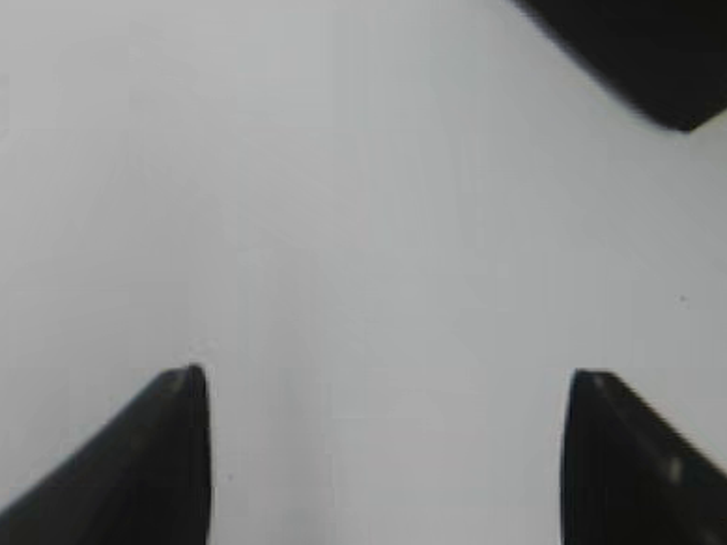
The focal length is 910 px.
### Range to pixel (498,527)? I need it in mm.
332 mm

### How far into the scene is pixel (516,180), counting from the camera? I need it in mm.
393 mm

### As seen in the photo, which lies farther from the camera: pixel (488,62) or pixel (363,348)?
Pixel (488,62)

### What is the depth value of pixel (683,163)? I need it in mm.
400 mm

### Compute the depth of pixel (154,183) in camera coordinates. I need it in mm.
385 mm

### How long would a straight line from pixel (516,180) to pixel (154,183) be? I need it in mm.
155 mm

### From where this photo was taken, how far away is pixel (475,314)? I need it in mm.
366 mm

